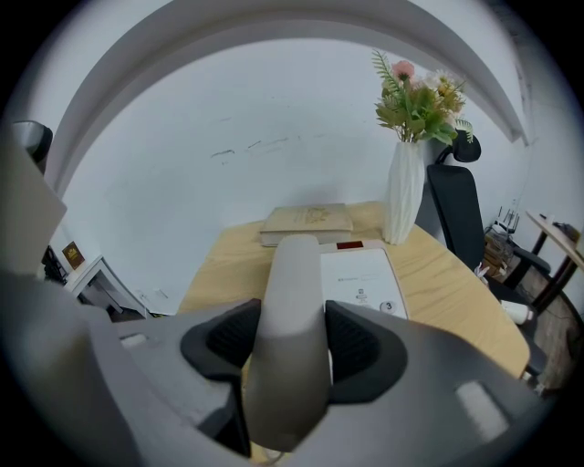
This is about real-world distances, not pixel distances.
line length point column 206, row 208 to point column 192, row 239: 169 mm.
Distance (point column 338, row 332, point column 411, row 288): 198 mm.
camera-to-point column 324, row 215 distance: 348 mm.
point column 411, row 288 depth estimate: 180 mm.
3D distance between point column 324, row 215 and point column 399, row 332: 315 mm.
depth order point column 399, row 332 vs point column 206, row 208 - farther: Point column 206, row 208.
